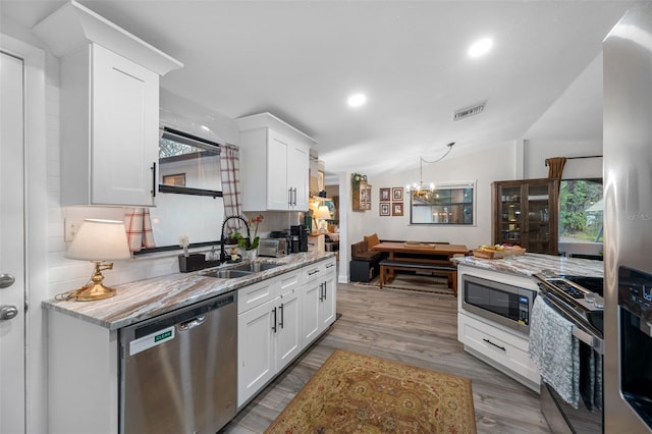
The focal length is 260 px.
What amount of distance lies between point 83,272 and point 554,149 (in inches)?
280

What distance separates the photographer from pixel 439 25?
1.77 metres

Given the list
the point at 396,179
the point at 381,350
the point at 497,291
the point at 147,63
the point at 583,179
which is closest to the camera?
the point at 147,63

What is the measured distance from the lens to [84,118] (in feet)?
4.44

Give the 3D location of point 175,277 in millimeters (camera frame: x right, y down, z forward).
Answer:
(-1105, 446, 1919)

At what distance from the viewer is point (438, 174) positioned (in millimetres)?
6289

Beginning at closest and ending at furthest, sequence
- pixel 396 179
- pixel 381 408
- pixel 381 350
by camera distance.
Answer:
pixel 381 408 → pixel 381 350 → pixel 396 179

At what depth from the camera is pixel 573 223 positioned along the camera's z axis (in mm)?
4797

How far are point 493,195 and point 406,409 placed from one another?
477 cm

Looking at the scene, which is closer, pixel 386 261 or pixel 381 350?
pixel 381 350

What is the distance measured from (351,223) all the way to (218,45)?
4422 millimetres

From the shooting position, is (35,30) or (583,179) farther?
(583,179)

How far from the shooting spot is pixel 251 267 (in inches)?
97.0

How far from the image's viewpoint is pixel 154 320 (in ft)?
4.11

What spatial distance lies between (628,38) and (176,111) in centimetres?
247

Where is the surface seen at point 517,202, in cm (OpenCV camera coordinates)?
(372, -29, 509)

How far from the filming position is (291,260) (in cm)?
261

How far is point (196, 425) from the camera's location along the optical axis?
1457mm

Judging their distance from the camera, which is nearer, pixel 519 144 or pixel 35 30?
pixel 35 30

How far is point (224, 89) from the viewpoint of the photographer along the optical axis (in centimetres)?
210

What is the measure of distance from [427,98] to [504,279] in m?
1.97

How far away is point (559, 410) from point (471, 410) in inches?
21.6

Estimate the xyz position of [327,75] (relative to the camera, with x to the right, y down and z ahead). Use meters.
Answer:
(0.01, -1.15, 2.12)
